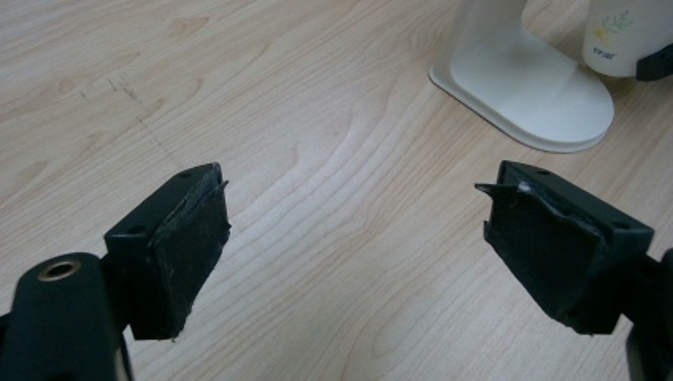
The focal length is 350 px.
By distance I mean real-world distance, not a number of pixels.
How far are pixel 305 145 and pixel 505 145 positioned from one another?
5.66 inches

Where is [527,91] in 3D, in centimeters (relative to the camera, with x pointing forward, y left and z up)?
(26.3, -14.7, 7.6)

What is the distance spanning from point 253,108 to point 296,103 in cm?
3.1

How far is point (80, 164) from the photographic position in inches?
8.69

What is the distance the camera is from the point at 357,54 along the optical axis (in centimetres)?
28.7

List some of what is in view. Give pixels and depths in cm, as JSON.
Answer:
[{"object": "printed cup", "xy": [627, 37], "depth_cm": 22.6}]

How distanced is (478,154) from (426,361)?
142 mm

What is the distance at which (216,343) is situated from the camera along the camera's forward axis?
0.174m

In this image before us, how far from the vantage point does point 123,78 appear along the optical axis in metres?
0.259

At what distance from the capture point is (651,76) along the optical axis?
0.770ft

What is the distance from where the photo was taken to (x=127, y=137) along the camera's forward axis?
233 millimetres

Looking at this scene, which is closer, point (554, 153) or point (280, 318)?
point (280, 318)

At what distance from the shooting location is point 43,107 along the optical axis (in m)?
0.241

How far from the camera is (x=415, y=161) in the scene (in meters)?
0.237

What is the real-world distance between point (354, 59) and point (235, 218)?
0.165 metres

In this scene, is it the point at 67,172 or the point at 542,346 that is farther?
the point at 67,172

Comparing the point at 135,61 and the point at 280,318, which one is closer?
the point at 280,318

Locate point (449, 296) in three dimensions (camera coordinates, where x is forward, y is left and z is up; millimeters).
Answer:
(193, -63, -59)
